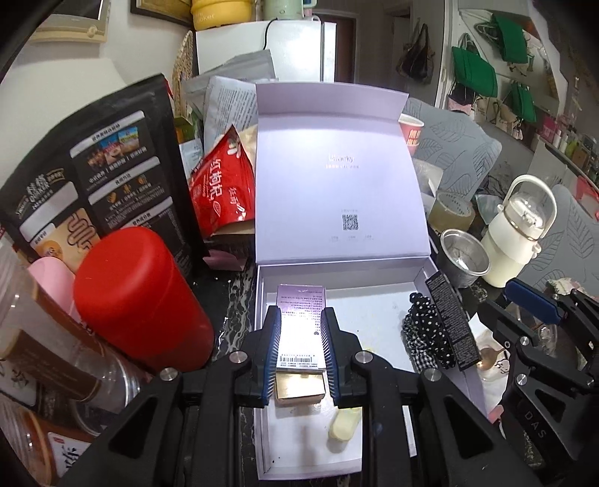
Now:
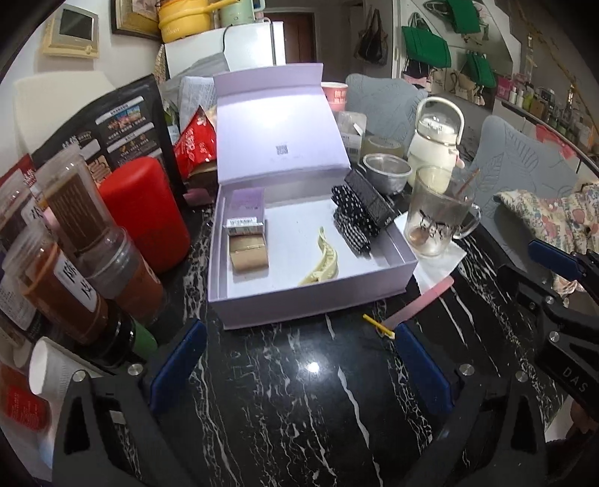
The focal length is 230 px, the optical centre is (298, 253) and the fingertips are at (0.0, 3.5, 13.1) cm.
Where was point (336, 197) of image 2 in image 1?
[415, 314]
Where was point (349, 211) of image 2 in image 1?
[428, 337]
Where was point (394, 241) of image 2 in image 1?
[468, 382]
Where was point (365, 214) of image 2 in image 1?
[447, 348]
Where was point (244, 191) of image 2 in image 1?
[295, 287]
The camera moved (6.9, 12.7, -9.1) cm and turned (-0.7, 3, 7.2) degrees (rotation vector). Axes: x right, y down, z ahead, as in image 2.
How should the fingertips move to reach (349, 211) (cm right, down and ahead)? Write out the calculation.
Match in image 1: (428, 337)
Lens distortion: too large to triangulate
Depth ~ 30.5 cm
Right of the camera ~ 6.9 cm
Down from the camera ~ -5.7 cm
From the fingertips = (right, down, depth) - fingertips = (6.9, -5.7, 30.5) - (0.0, 3.5, 13.1) = (6.9, -9.2, 17.4) cm
Would the fingertips close on that exact spot? no
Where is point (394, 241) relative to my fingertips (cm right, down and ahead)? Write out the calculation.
Match in image 1: (468, 382)
Lens distortion: too large to triangulate
Depth ~ 26.8 cm
Right of the camera ~ 12.0 cm
Down from the camera ~ -1.5 cm
From the fingertips = (right, down, depth) - fingertips = (12.0, -1.5, 26.8) - (0.0, 3.5, 13.1) = (12.0, -5.0, 13.7) cm
Would the fingertips close on that exact spot? no
